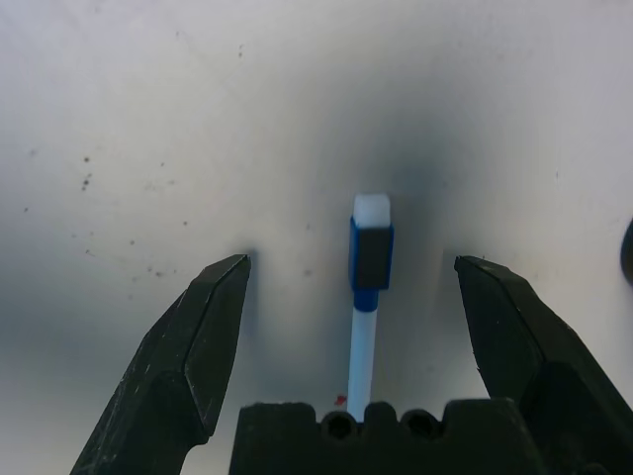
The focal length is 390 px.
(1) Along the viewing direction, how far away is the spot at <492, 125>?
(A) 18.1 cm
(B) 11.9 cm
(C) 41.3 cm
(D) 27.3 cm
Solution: (B)
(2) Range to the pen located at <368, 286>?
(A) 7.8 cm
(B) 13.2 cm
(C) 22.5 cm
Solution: (B)
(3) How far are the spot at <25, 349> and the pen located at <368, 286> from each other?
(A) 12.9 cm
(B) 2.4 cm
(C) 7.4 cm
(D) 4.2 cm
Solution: (A)
